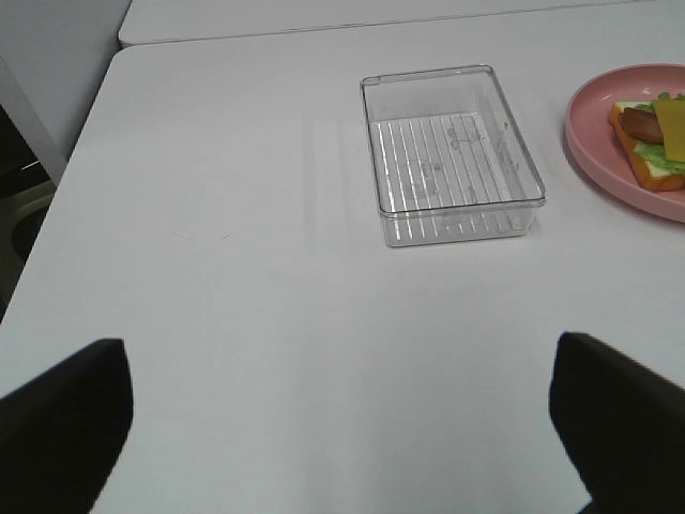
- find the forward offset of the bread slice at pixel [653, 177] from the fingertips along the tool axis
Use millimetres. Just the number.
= 334
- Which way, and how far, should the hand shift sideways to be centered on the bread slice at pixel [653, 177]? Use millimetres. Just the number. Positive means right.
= 270
